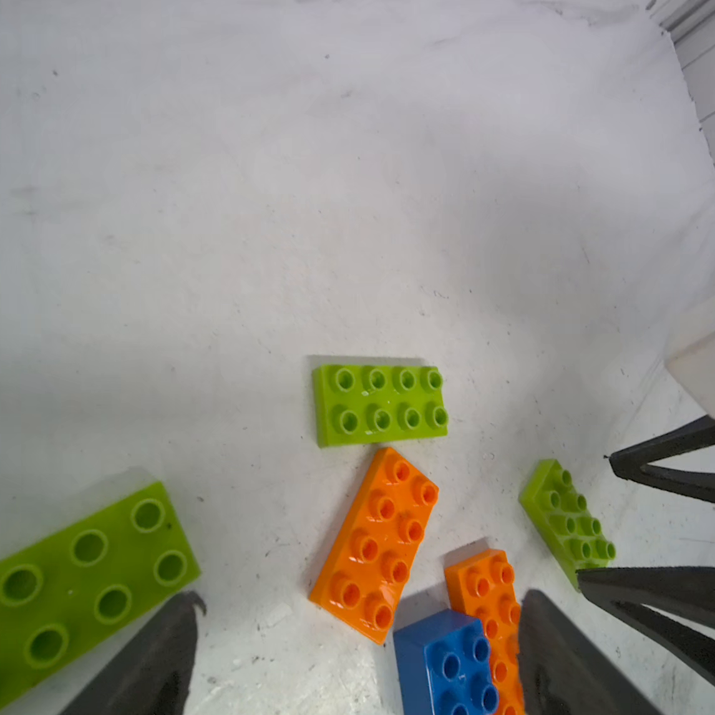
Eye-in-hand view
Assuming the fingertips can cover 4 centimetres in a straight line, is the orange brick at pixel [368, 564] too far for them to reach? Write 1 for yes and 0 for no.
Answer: 1
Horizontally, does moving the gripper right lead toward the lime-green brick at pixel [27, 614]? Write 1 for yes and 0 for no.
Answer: 0
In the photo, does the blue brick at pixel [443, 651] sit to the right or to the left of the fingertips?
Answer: right
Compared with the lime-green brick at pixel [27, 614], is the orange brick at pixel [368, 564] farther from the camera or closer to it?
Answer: farther
